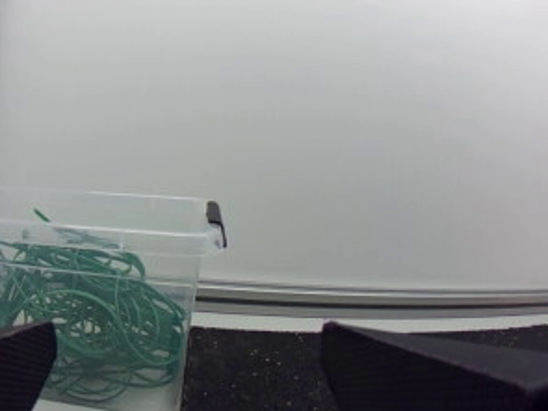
### Tell me the depth offset from the surface at [366, 71] to the surface at [537, 229]. Report lengths in cm.
10.0

### the depth at the surface at [326, 248]? Report lengths in cm.
66.0

### Looking at this photo, what's the depth of the surface at [463, 170]? Report lengths in cm.
67.8

### The surface at [398, 363] is how far from the surface at [366, 71]? Report lengths in cm.
61.5

